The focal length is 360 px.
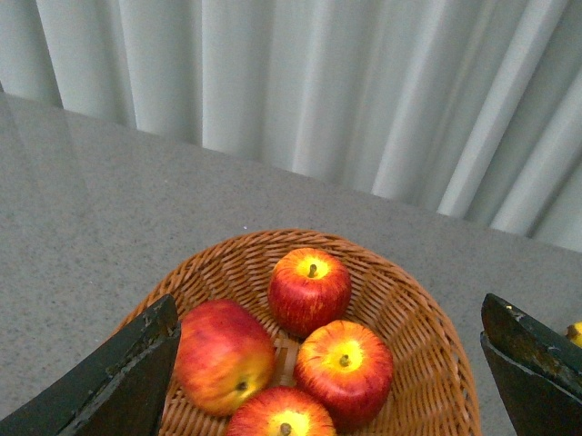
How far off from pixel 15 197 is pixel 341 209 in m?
0.440

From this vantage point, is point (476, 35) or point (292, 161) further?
point (292, 161)

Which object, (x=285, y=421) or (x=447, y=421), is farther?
(x=447, y=421)

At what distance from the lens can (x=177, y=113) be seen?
2.109 feet

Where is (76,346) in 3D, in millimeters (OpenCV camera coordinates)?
(-182, 105, 306)

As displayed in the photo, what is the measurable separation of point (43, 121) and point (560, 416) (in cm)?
82.4

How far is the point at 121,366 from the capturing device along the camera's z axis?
2.86 inches

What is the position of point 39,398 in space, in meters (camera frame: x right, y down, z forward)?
(-0.043, 0.030, 0.062)

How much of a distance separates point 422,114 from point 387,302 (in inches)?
11.49

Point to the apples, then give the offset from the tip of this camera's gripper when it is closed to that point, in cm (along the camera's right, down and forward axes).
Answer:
(309, 289), offset (0.6, 3.0, 18.2)

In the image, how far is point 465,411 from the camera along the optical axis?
0.746ft

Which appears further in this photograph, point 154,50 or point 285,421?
point 154,50

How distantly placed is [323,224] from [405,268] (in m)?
0.121

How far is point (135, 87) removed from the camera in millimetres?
608

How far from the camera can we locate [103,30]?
61.0 cm

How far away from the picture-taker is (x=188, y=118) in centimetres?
65.4

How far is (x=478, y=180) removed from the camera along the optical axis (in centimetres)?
51.9

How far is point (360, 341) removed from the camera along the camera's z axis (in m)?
0.250
